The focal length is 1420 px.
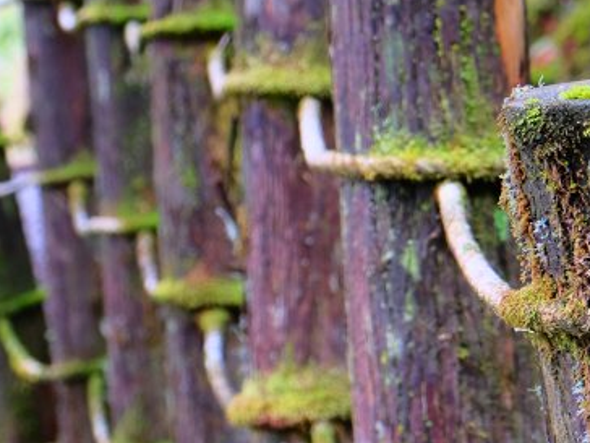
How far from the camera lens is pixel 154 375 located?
11.5 ft

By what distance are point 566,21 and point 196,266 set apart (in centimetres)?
249

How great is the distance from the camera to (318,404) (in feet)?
7.23

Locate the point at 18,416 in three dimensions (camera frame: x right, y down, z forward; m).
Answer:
(-0.87, 0.62, 4.69)

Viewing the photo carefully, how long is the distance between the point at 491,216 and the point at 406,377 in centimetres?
23

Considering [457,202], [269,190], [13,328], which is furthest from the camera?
[13,328]

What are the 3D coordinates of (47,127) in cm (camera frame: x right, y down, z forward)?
(-65, -25, 388)

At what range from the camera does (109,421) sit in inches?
157

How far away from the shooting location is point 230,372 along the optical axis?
112 inches

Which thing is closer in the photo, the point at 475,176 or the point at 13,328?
the point at 475,176

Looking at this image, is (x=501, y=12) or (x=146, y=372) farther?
(x=146, y=372)

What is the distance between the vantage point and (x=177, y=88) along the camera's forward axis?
9.58 feet

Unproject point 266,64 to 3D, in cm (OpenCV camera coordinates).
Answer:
(-4, -25, 225)

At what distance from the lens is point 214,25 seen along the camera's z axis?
2.81 metres

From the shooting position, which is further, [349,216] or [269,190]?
[269,190]

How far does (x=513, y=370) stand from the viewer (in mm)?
1819

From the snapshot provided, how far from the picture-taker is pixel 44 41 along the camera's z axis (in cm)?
385

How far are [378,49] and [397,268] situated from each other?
0.90 ft

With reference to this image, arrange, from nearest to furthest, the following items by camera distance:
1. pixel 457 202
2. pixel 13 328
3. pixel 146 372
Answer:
1. pixel 457 202
2. pixel 146 372
3. pixel 13 328

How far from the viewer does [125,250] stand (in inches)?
140

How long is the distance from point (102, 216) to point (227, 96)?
3.57ft

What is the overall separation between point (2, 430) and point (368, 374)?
122 inches

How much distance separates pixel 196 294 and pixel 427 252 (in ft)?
3.87
